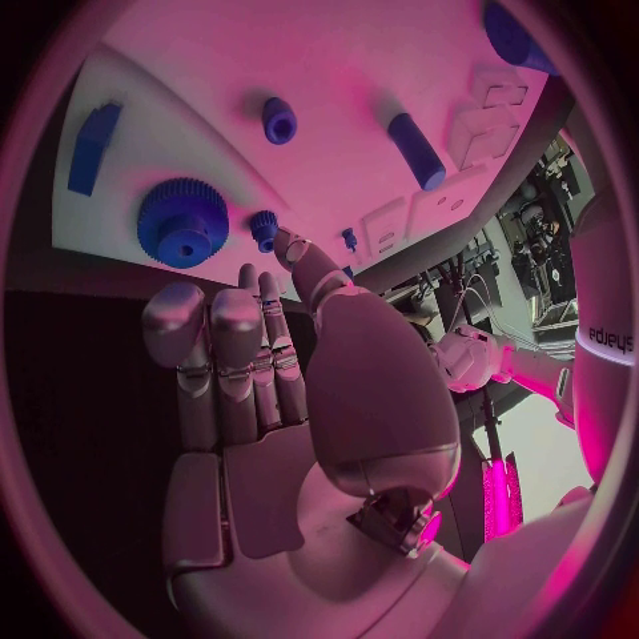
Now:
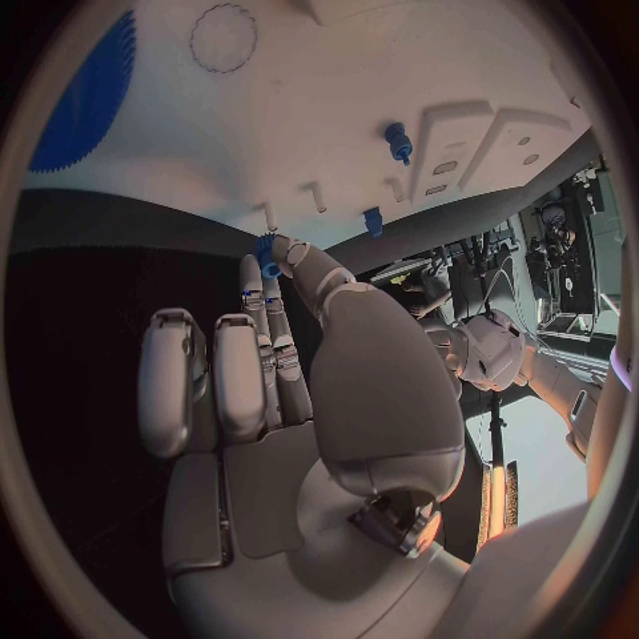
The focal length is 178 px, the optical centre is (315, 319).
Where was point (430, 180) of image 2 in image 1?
[379, 245]
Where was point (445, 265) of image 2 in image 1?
[431, 288]
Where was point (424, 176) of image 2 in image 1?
[373, 245]
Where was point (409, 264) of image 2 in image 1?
[399, 292]
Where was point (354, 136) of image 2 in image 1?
[324, 240]
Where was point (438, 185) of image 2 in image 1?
[386, 246]
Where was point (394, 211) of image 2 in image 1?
[362, 265]
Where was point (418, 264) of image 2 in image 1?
[407, 291]
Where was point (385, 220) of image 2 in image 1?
[355, 272]
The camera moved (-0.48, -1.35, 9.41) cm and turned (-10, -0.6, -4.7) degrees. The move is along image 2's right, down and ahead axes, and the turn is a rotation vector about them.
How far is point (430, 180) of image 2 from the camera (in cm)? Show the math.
Match in image 1: (379, 245)
Lens distortion: too large to triangulate
Depth by eye: about 12.8 cm
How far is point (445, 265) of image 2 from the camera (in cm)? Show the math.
Match in image 1: (431, 288)
Lens distortion: too large to triangulate
Depth by eye: about 106.5 cm
